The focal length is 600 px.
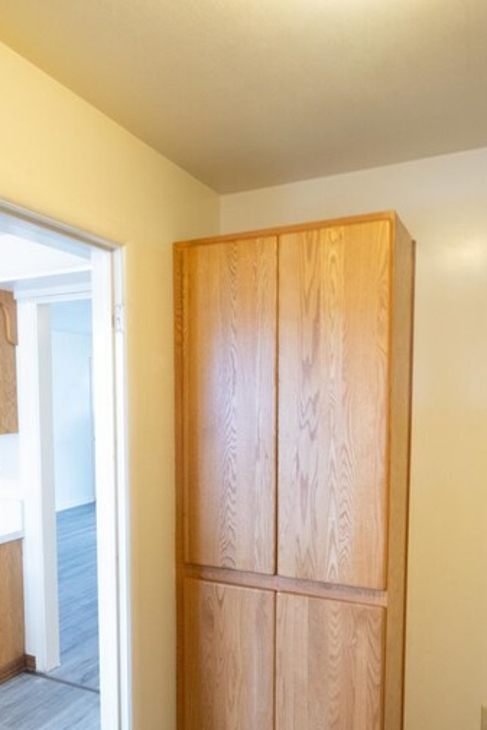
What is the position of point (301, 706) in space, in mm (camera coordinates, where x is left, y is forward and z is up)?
(-211, 2105, -1261)

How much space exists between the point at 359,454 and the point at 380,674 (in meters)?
0.76

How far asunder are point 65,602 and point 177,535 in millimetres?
2555

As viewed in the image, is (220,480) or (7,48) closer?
(7,48)

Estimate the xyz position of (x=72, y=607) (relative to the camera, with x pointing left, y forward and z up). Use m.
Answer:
(1.30, 4.22, -1.85)

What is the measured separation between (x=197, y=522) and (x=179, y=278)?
97 centimetres

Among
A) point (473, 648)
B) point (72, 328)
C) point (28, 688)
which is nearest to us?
point (473, 648)

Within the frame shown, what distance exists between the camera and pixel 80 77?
1.78 m

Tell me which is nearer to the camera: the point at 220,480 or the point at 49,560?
the point at 220,480

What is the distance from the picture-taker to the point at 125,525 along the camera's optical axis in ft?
6.69

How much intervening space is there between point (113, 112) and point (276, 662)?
6.59ft

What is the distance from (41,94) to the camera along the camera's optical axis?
173cm

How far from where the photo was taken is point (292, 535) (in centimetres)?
214

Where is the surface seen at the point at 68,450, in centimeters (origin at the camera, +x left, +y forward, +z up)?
(237, 771, -117)

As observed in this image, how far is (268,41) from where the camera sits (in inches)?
66.0

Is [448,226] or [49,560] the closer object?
[448,226]

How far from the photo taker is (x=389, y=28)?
167 centimetres

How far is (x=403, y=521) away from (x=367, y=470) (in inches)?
20.8

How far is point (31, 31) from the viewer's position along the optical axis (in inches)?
60.9

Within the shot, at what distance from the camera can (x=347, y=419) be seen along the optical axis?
6.86 ft

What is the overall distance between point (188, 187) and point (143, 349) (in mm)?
805

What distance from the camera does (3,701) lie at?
2.81m

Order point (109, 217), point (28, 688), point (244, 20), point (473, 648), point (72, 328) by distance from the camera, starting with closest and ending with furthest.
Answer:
1. point (244, 20)
2. point (109, 217)
3. point (473, 648)
4. point (28, 688)
5. point (72, 328)
